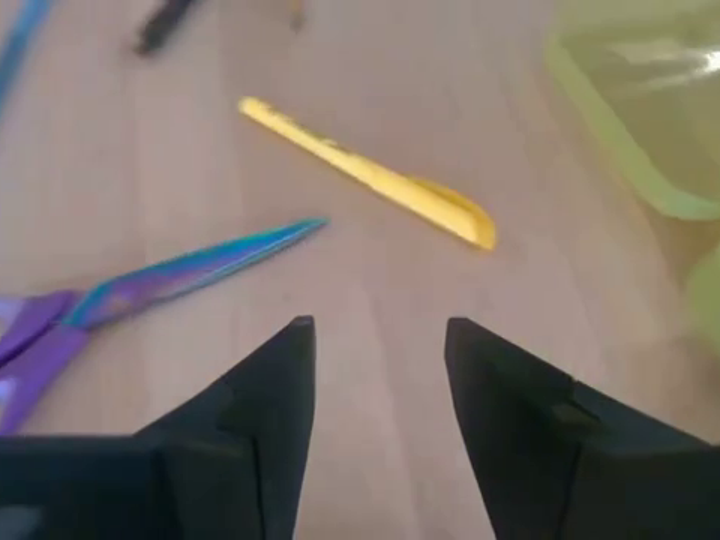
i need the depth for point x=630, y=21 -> 28.0 centimeters.
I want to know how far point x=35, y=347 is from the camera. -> 17.8 centimeters.
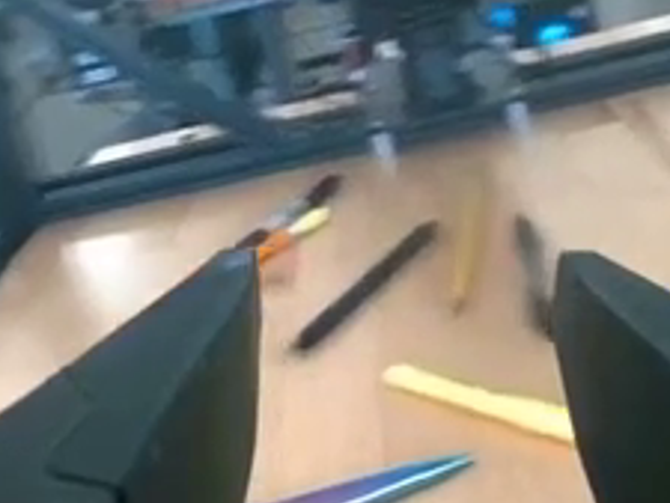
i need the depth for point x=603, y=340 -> 9.1 centimeters.
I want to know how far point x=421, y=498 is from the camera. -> 38.3 centimeters.
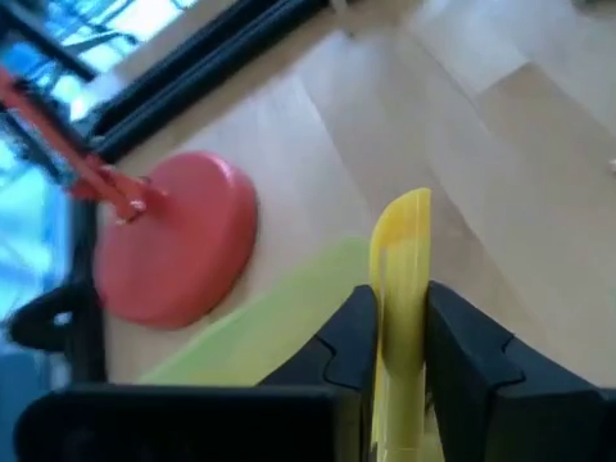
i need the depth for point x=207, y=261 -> 30.2 centimeters.
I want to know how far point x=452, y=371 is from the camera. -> 7.4 centimeters.
